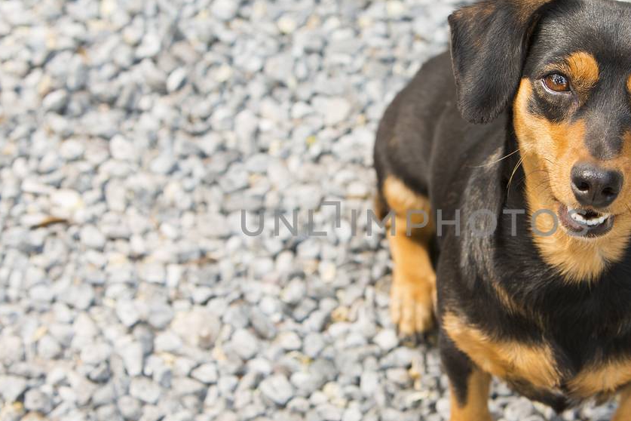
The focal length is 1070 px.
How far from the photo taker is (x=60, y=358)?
4470mm

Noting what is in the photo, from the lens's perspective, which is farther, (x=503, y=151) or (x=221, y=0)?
(x=221, y=0)

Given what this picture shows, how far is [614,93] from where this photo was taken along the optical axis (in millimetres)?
3018

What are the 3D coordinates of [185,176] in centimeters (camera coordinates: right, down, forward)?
(-59, -16, 501)

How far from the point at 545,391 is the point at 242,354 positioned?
1383mm

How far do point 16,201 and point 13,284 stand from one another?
44 cm

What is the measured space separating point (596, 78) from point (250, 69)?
8.40 feet

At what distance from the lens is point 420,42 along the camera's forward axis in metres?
5.38

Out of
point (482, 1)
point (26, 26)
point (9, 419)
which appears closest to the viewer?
point (482, 1)

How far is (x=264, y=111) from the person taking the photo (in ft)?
17.1

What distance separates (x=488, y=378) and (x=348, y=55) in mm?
2101

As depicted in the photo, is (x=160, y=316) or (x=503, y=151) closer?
(x=503, y=151)

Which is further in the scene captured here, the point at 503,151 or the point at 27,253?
the point at 27,253

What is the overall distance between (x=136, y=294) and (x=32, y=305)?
430 millimetres

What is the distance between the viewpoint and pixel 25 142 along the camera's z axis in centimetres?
511

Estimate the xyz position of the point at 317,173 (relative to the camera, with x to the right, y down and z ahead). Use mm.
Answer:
(13, -175, 5033)

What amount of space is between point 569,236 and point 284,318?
168 cm

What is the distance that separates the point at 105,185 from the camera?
196 inches

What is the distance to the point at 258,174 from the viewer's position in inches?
198

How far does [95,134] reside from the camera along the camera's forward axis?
5124 mm

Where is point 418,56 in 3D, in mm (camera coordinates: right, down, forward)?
(516, -776, 5353)

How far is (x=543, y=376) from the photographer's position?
3.50m

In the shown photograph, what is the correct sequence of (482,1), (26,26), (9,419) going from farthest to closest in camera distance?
(26,26)
(9,419)
(482,1)
